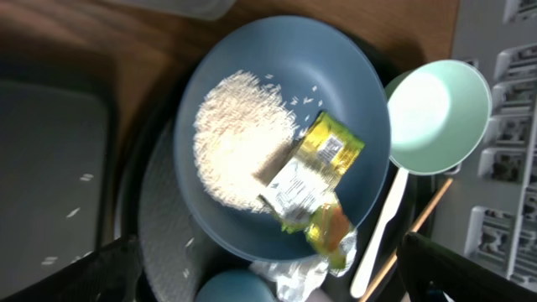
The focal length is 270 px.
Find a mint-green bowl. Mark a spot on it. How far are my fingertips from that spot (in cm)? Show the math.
Where the fingertips would meet: pixel (267, 248), depth ≈ 9.5 cm
Mint-green bowl: pixel (439, 95), depth ≈ 31.0 cm
Ahead = object depth - fingertip depth = 31.0 - 9.5 = 21.5 cm
Right of the fingertips ≈ 19.4 cm
Down from the fingertips ≈ -9.8 cm
Total distance = √(ahead² + right² + down²) = √(21.5² + 19.4² + (-9.8)²) = 30.6 cm
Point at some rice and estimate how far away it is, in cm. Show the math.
Position in the image: (245, 126)
Opposite edges: (216, 199), (261, 86)
Size in the image = √((261 - 216)² + (199 - 86)²) = 122 px
True size ≈ 11.0 cm
Distance = focal length · true size / size in the image = 270 · 11.0 / 122 = 24.3 cm
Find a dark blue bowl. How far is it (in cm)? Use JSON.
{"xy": [289, 47], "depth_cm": 24.3}
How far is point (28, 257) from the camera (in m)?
0.193
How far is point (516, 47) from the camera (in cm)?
30.9
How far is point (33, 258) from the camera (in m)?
0.194
